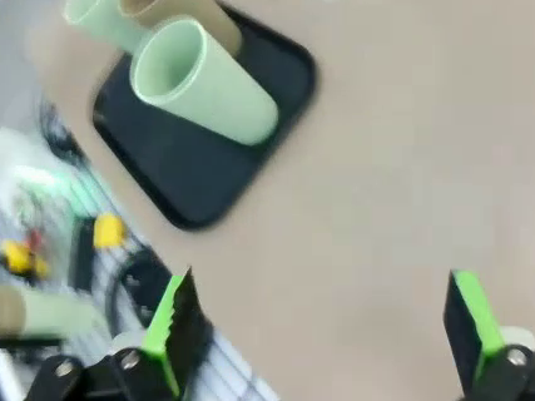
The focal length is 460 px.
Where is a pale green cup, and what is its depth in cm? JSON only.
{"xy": [209, 85], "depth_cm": 39.7}
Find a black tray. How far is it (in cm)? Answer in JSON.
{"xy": [193, 171], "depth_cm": 54.5}
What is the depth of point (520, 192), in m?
0.396
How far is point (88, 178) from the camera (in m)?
0.835
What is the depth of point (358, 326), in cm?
42.0
